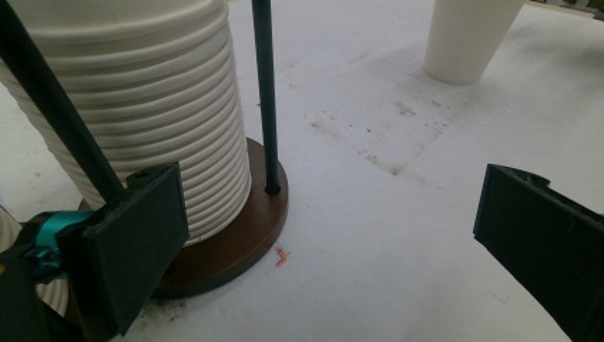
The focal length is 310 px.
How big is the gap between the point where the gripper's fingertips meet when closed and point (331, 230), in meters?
0.057

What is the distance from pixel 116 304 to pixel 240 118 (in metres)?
0.089

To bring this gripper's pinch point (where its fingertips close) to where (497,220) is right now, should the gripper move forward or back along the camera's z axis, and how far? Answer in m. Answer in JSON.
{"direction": "back", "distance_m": 0.038}

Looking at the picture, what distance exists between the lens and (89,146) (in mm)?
79

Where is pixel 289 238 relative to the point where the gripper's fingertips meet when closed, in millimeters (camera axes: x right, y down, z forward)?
(-16, 28, 47)

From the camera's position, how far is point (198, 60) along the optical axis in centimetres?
9.7

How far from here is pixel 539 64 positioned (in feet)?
1.048

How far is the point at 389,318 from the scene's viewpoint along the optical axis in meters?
0.133

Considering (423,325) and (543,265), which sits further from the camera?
(423,325)

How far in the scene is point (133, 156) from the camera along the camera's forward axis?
101mm

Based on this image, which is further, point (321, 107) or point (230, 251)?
point (321, 107)

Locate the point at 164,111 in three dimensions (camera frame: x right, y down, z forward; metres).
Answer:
(-0.043, -0.019, 0.096)

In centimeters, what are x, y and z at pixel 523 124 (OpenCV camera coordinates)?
(17.4, -3.6, 24.1)

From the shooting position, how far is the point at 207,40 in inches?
3.86

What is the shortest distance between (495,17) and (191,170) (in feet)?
0.846

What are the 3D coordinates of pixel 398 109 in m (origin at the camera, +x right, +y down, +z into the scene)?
(0.078, -0.050, 0.251)

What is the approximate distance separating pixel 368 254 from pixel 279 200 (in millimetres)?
53

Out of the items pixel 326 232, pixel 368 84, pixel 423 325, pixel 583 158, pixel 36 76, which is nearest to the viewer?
pixel 36 76

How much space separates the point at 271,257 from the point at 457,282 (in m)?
0.090

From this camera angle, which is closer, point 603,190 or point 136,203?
point 136,203

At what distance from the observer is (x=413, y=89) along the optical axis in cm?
27.5

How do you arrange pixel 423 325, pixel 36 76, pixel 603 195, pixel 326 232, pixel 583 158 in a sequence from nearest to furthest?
pixel 36 76 → pixel 423 325 → pixel 326 232 → pixel 603 195 → pixel 583 158

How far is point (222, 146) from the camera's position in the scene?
12.6 cm

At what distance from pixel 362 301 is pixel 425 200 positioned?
0.248 ft

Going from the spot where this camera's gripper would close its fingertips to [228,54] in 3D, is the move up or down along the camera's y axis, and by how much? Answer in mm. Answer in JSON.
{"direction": "up", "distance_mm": 50}

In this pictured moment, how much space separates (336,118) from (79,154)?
0.184 meters

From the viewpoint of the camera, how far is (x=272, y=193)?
0.167 metres
